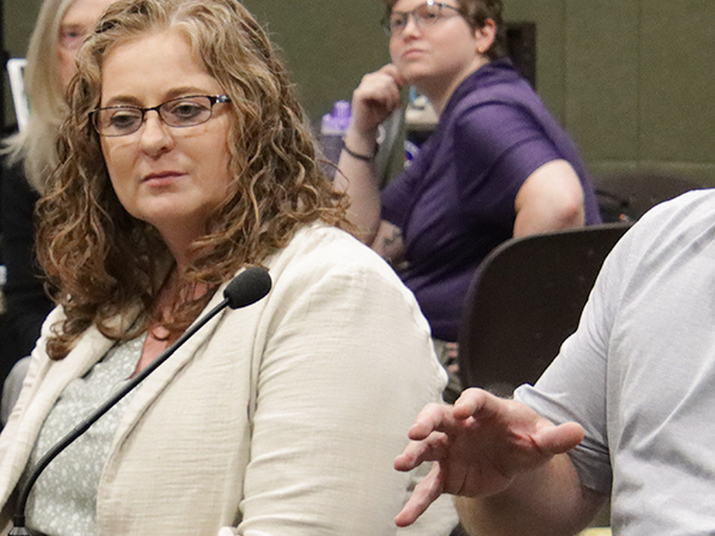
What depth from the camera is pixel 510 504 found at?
392cm

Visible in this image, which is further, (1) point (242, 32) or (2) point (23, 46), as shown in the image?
(2) point (23, 46)

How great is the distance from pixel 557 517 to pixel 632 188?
6177 millimetres

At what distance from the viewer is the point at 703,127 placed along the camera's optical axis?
36.8 feet

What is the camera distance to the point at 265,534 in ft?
13.6

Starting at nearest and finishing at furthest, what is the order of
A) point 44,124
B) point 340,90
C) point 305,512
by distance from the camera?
point 305,512 < point 44,124 < point 340,90

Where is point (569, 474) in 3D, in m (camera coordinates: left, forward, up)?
(-0.22, 4.06, -0.21)

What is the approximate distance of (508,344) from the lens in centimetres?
629

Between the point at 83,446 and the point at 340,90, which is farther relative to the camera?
the point at 340,90

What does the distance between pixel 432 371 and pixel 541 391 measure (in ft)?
0.81

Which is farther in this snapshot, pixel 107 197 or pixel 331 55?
pixel 331 55

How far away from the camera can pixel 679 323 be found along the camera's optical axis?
389 cm

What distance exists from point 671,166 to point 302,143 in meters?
6.72

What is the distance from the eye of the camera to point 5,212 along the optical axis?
26.9 feet

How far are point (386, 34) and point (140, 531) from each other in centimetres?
811

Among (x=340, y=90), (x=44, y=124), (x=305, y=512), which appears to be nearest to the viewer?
(x=305, y=512)

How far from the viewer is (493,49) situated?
877 cm

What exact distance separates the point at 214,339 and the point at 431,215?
3724 mm

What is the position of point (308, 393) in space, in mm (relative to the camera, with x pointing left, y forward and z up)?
(52, 4216, -134)

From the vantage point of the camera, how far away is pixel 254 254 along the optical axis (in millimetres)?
4440

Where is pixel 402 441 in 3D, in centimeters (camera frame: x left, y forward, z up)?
(-5, 423, -19)

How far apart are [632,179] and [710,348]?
638 centimetres

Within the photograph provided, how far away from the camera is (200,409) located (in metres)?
4.33
